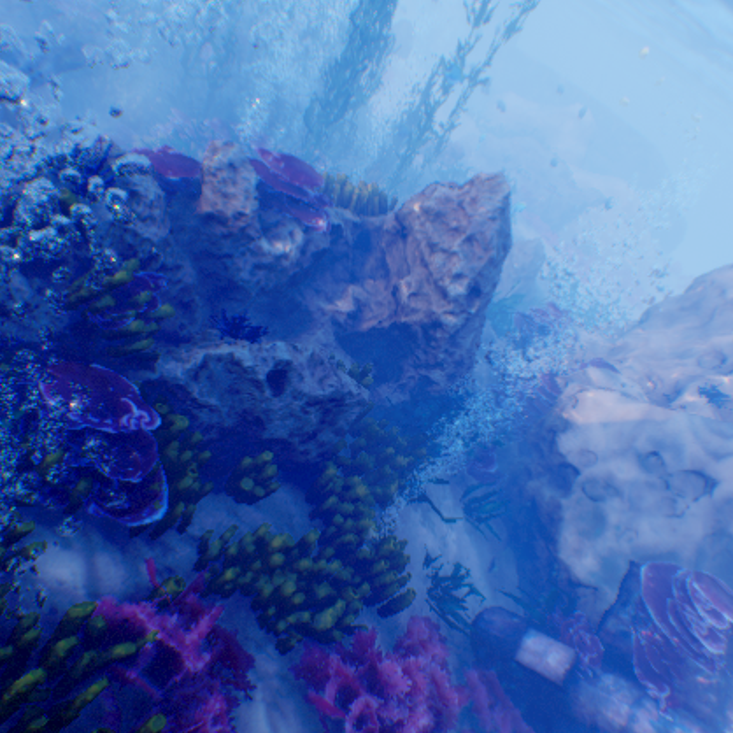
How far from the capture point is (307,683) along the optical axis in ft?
18.3

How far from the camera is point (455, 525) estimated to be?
34.4ft

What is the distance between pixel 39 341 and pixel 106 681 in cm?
343

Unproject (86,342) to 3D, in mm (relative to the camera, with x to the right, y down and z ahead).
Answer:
(-2878, -228, 5932)

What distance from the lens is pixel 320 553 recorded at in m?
6.49

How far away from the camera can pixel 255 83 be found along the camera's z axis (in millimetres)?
19640

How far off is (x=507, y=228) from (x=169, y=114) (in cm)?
1159

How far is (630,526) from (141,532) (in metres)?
8.44

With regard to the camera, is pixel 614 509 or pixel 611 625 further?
pixel 614 509

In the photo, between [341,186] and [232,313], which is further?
[341,186]

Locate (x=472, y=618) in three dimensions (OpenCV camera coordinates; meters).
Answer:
(1.85, 4.38, 9.43)

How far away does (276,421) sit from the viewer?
6812 mm

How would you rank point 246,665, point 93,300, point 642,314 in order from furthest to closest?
1. point 642,314
2. point 93,300
3. point 246,665

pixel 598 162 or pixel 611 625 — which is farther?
pixel 598 162

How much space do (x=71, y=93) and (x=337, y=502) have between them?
46.0 feet

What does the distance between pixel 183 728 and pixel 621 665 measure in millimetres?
7004

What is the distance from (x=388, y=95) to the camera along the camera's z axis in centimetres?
3299

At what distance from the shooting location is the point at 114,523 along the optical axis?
5316 millimetres

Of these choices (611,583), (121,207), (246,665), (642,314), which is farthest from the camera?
(642,314)

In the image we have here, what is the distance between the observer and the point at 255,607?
18.8ft

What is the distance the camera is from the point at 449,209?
366 inches

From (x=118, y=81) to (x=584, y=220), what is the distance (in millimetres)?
26278

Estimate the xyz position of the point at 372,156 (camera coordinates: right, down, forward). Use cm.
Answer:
(29, -818, 2260)
